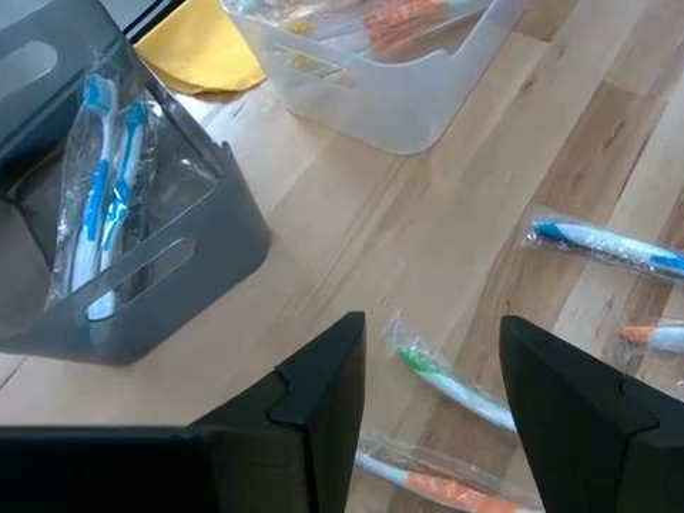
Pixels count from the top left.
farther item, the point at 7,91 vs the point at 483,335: the point at 7,91
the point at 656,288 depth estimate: 8.9 inches
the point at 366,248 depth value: 10.6 inches
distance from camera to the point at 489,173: 10.8 inches
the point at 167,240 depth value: 8.5 inches
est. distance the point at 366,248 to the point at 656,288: 6.2 inches
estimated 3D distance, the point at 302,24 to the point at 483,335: 8.4 inches
